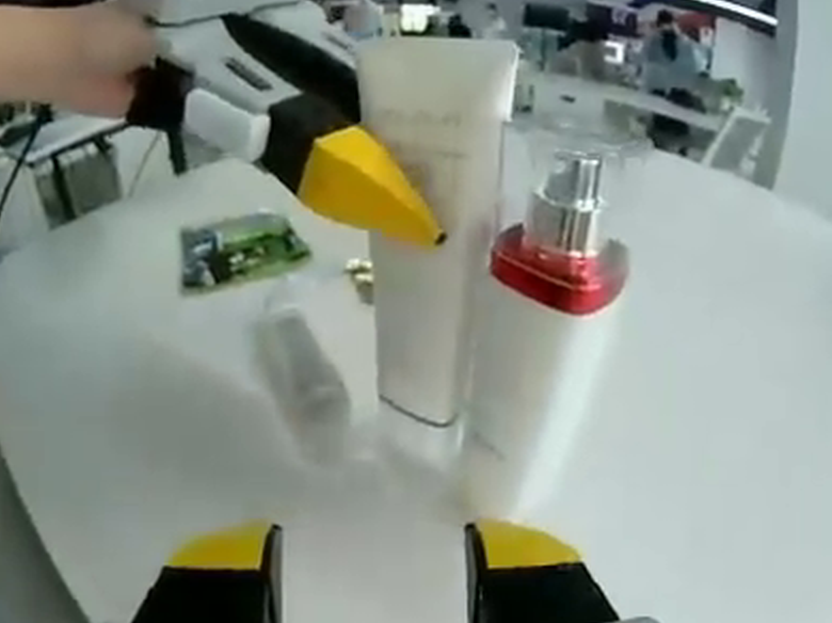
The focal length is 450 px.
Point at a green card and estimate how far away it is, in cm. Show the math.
Location: (242, 252)
Opposite edges: (182, 262), (297, 236)
Size in the image = √((297 − 182)² + (262 − 236)²) = 118 px
True size ≈ 11.6 cm
Depth = focal length × true size ÷ size in the image = 450 × 11.6 ÷ 118 = 44.2 cm
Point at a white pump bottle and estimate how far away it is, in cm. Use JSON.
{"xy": [542, 348], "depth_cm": 12.4}
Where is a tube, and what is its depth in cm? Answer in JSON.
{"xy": [425, 318], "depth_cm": 17.1}
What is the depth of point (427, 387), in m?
0.189
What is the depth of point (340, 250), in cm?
41.6
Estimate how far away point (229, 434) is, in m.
0.240
